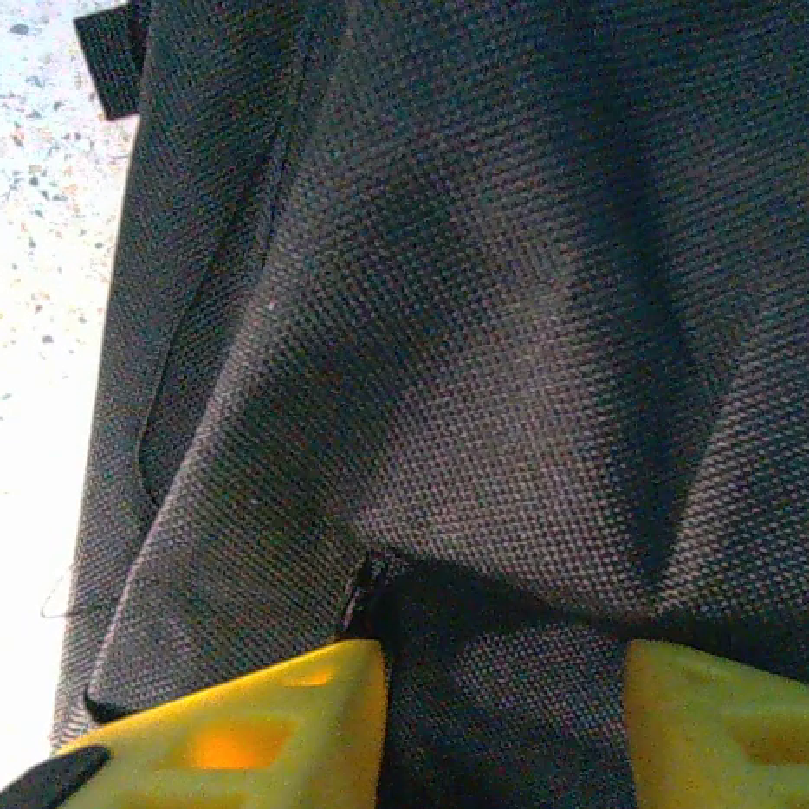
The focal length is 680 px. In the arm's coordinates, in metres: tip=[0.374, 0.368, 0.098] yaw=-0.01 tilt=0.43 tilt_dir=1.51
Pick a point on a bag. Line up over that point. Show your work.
Bag: pixel (544, 312)
Spot straight below the gripper: (504, 671)
Gap right in the picture: about 0.005 m
Gap up in the picture: about 0.048 m
Picture right, in the arm's axes = (cos(yaw), sin(yaw)) = (cos(-0.01), sin(-0.01)) = (1.000, -0.010)
Picture up, in the arm's axes = (-sin(yaw), cos(yaw)) = (0.010, 1.000)
Move = gap right * picture right + gap up * picture up = 0.005 * (1.000, -0.010) + 0.048 * (0.010, 1.000) = (0.005, 0.048) m
Target = tip + move = (0.374, 0.368) + (0.005, 0.048) = (0.379, 0.416) m
Length of the move = sqrt(0.005^2 + 0.048^2) = 0.048 m
Lined up to begin with (within 0.02 m)? 0.048 >= 0.02, so no
